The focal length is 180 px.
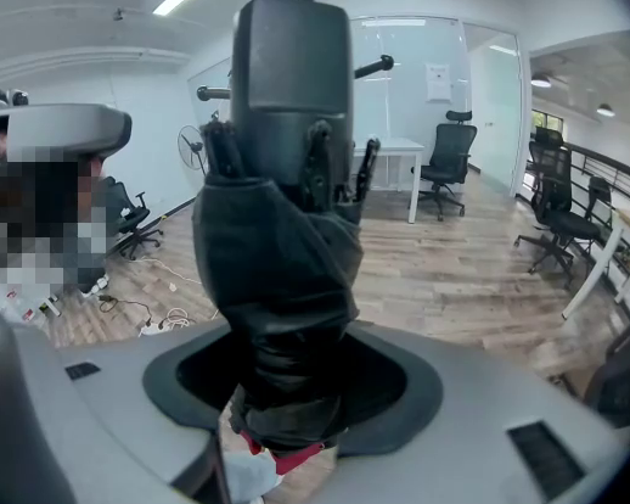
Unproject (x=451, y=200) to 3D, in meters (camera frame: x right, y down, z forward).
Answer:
(1.732, -0.589, 2.007)

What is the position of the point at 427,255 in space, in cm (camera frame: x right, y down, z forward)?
(96.3, 4.4, 148.6)

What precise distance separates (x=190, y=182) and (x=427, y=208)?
399.8 cm

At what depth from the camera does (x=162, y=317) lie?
43.86 inches

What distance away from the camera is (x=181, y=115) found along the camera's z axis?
2241mm

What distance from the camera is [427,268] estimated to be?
137.7cm

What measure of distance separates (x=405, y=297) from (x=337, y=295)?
132.9 centimetres

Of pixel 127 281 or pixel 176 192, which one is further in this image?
pixel 176 192

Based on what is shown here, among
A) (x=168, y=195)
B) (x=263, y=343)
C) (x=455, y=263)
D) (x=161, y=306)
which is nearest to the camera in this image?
(x=263, y=343)

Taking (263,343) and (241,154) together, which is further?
(263,343)

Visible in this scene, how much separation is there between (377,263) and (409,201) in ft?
4.156

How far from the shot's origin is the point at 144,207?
1836mm

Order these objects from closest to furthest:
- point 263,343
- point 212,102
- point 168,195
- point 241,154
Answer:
point 241,154 → point 263,343 → point 212,102 → point 168,195

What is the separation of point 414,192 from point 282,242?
1.968 m

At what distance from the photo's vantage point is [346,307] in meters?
0.078

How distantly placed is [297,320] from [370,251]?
1.610 meters

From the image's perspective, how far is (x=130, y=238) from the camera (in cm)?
190.1

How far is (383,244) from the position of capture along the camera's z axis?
1662mm

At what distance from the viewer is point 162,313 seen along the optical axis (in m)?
1.138

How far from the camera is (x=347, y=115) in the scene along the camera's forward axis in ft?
0.187

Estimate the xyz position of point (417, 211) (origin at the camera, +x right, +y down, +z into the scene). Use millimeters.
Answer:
(1219, -449, 2019)

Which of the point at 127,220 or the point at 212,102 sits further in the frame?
the point at 212,102

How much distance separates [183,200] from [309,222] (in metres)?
3.903
